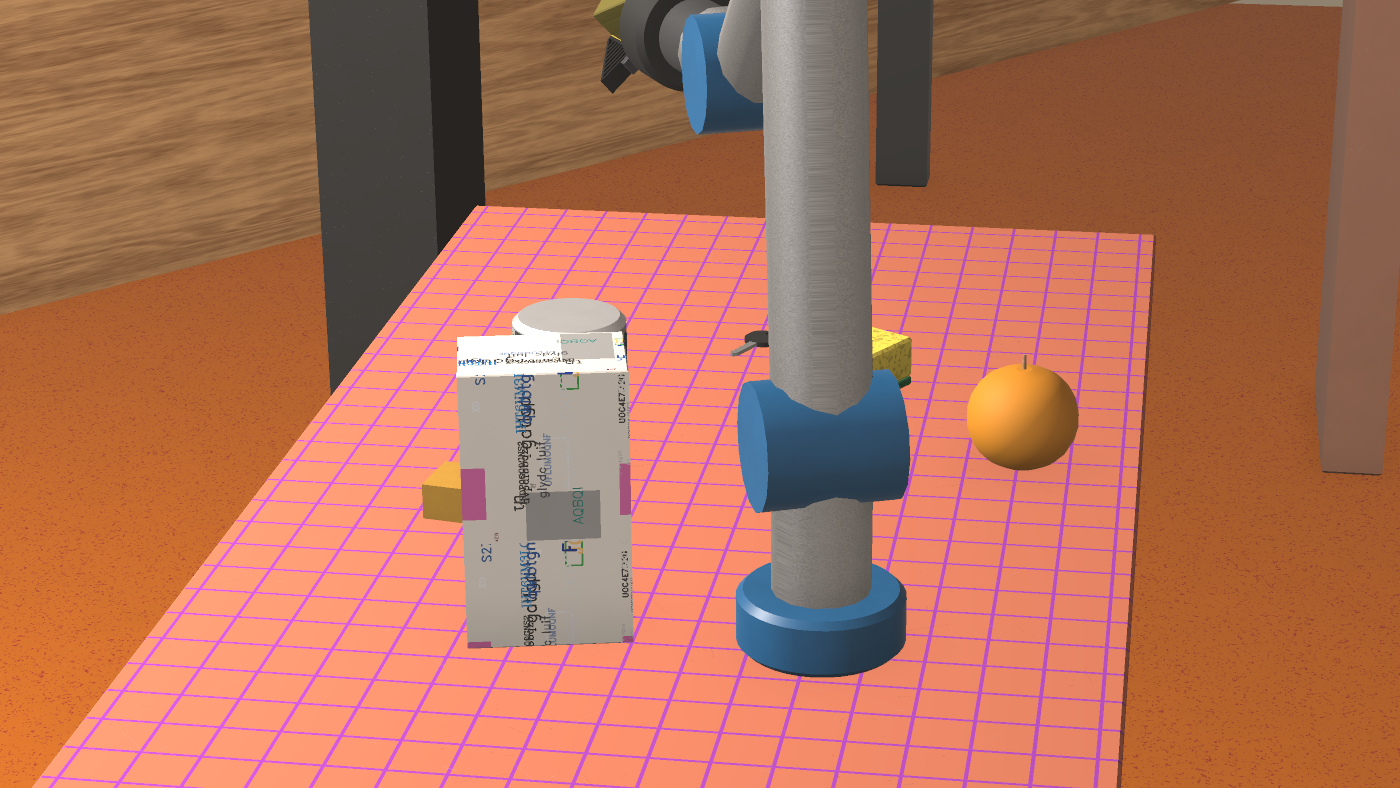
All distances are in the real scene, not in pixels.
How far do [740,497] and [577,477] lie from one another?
25.6 centimetres

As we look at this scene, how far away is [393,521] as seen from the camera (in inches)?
74.11

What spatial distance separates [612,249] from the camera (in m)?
2.38

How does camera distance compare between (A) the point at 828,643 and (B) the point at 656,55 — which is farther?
(B) the point at 656,55

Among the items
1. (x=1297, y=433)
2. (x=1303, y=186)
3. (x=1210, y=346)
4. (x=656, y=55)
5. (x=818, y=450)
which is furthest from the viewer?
(x=1303, y=186)

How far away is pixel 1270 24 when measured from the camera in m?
6.14

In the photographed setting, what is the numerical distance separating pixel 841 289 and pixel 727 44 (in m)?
0.23

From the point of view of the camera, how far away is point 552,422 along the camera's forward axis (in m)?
1.66

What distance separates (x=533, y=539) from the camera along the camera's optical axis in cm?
168.9

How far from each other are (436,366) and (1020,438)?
1.505ft

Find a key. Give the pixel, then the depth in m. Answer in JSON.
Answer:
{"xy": [752, 342], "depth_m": 2.172}

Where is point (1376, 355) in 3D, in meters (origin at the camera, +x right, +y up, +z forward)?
(0.879, 0.050, 3.851)

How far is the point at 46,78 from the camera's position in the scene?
176.46 inches

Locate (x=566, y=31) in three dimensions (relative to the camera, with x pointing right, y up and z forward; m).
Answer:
(-0.231, 0.627, 5.129)

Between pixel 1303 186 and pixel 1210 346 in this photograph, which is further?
pixel 1303 186

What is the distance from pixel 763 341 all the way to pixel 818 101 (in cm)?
59.5

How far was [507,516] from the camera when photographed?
66.24 inches

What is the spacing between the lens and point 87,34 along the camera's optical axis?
450.8cm
